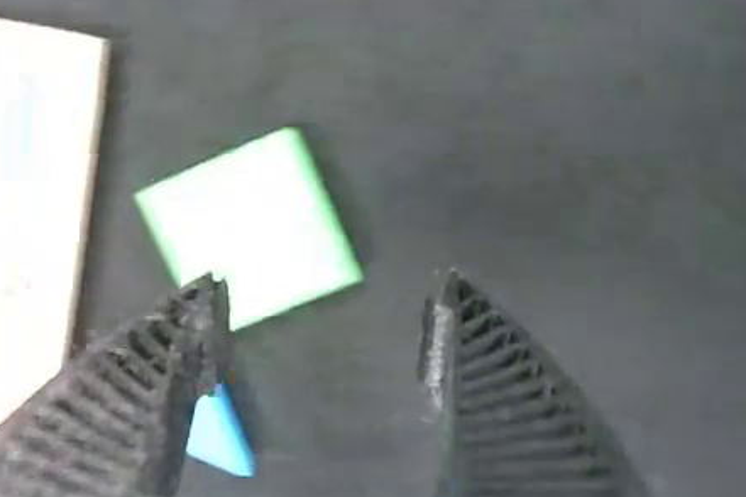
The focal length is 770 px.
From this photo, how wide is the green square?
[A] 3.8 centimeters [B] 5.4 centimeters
A
